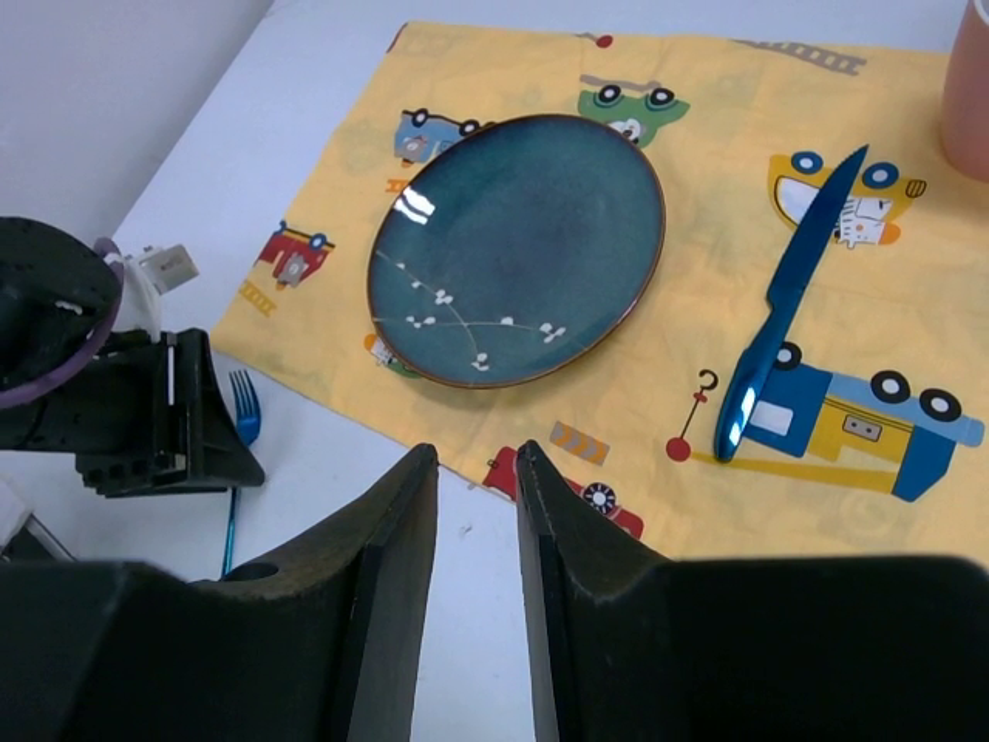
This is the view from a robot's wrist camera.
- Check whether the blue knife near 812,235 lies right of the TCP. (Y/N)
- Y
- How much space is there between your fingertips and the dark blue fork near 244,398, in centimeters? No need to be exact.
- 38 centimeters
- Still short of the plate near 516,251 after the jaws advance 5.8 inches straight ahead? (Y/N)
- Y
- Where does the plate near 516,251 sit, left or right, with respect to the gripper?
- right
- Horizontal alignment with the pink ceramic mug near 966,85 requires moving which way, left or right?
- right
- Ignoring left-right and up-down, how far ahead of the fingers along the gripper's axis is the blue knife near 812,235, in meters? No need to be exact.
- 0.21 meters
